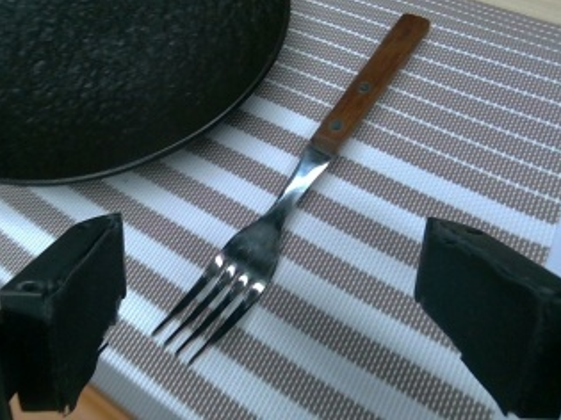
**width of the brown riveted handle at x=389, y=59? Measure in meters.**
0.015 meters

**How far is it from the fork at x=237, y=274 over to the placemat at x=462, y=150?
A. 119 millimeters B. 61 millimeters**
A. 119 millimeters

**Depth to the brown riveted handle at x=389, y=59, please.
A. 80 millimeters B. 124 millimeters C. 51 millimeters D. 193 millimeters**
D. 193 millimeters

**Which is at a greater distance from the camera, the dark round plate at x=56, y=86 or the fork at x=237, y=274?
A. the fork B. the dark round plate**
B. the dark round plate

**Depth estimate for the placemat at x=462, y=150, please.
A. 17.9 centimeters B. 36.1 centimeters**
A. 17.9 centimeters

